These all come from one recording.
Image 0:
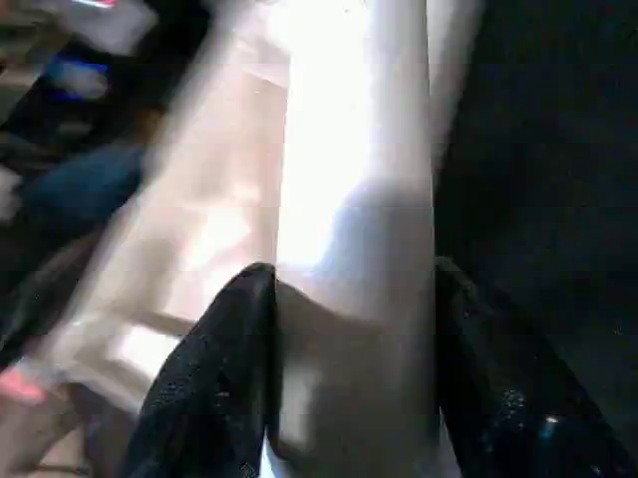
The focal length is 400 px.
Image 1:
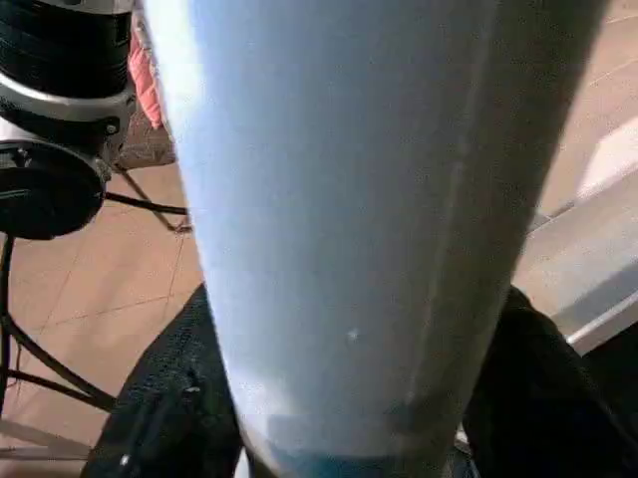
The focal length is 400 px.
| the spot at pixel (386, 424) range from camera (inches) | 2.5 |
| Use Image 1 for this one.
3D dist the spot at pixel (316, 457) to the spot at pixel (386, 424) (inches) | 0.6 |
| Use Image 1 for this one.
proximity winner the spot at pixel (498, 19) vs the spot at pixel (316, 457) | spot at pixel (498, 19) |
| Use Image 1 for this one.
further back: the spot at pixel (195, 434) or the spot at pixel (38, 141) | spot at pixel (38, 141) |
